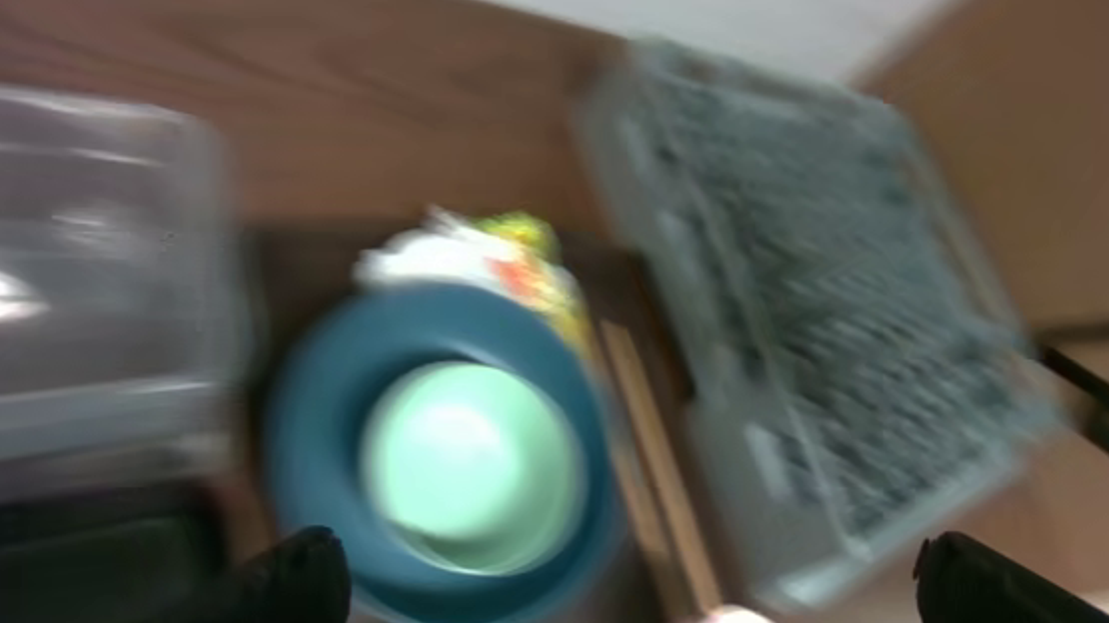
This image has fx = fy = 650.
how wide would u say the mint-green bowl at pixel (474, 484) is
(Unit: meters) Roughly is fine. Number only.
0.13
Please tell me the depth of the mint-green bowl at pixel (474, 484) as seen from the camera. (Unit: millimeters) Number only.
404
